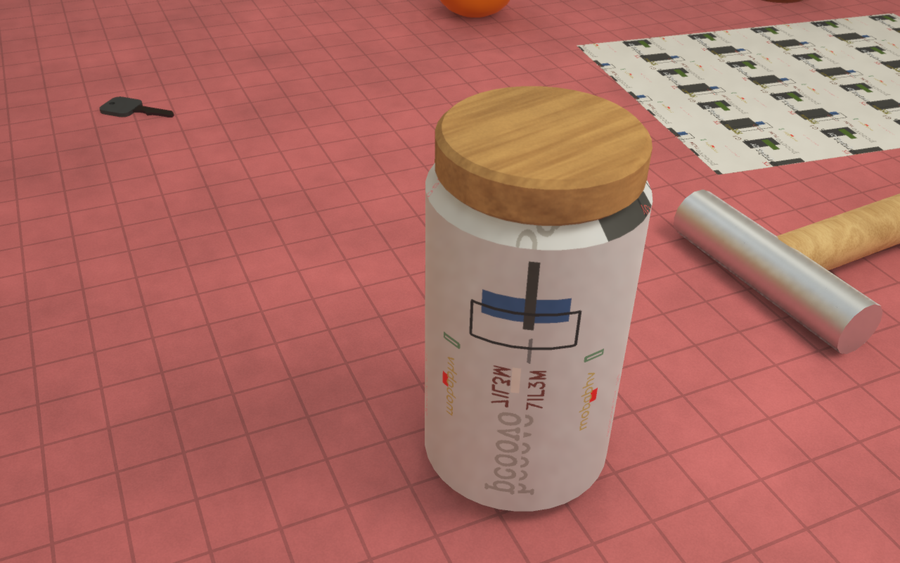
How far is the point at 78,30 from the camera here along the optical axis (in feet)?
2.28

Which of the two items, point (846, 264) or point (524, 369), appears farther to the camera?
point (846, 264)

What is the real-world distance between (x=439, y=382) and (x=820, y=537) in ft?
0.49

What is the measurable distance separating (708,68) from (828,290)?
310mm

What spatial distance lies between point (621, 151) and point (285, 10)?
0.55 metres

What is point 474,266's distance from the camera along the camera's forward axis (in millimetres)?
260

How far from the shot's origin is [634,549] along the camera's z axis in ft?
1.02

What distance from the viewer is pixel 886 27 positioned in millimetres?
734

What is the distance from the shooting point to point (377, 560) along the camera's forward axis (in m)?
0.31

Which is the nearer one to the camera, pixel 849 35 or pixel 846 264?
pixel 846 264

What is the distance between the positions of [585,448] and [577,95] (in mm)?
120

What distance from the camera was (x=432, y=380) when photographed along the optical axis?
1.011 ft

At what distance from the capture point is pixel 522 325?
26.6 centimetres

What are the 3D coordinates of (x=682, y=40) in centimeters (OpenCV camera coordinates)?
(18.5, -19.2, 70.2)

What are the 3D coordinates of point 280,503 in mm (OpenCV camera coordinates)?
(-62, 82, 325)

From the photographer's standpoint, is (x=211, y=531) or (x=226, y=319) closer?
(x=211, y=531)

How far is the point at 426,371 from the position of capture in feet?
1.03
